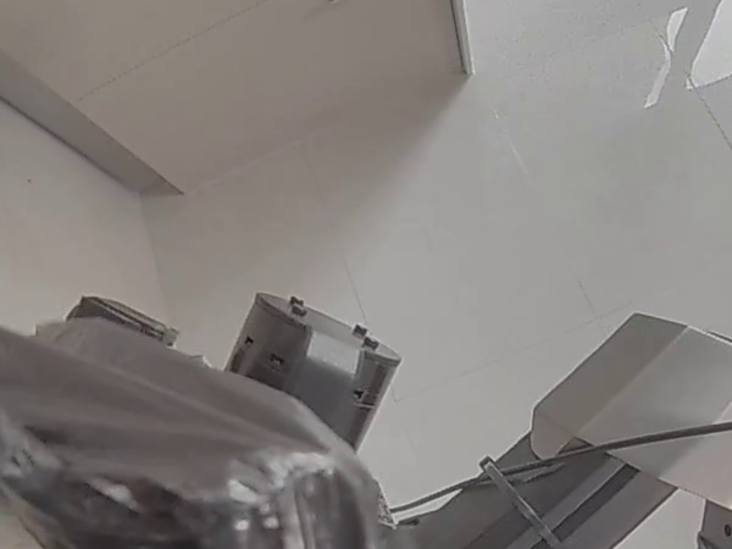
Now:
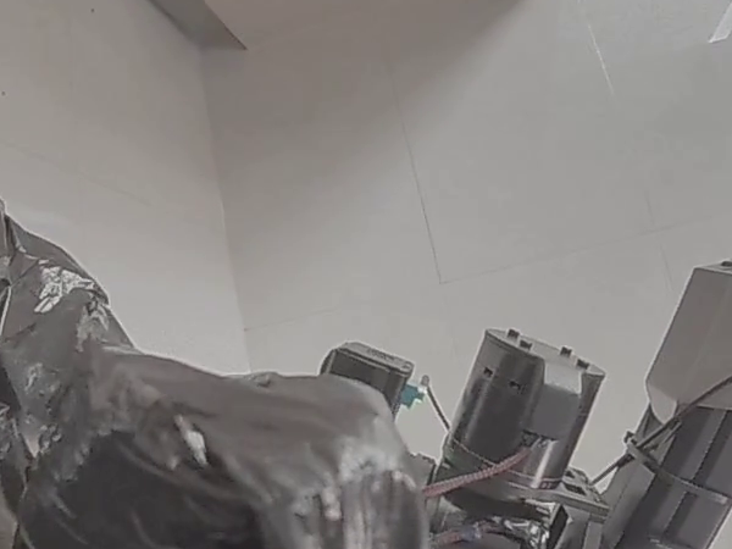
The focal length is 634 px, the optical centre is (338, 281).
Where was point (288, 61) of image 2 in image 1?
[226, 200]
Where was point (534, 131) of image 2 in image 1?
[467, 239]
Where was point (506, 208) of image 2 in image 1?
[450, 317]
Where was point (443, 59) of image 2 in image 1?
[372, 181]
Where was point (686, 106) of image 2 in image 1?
[609, 192]
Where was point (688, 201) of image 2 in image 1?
[624, 284]
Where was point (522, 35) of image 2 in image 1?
[444, 148]
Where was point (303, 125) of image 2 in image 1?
[246, 261]
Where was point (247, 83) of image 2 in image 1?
[189, 226]
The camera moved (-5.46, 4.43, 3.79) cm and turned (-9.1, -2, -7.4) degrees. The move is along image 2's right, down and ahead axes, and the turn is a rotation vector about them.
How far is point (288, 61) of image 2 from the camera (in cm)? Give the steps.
Same point in image 1: (226, 200)
Lens distortion: too large to triangulate
Estimated depth ≈ 128.0 cm
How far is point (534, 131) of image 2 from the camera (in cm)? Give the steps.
Same point in image 1: (467, 239)
Lens distortion: too large to triangulate
Estimated depth ≈ 112.4 cm
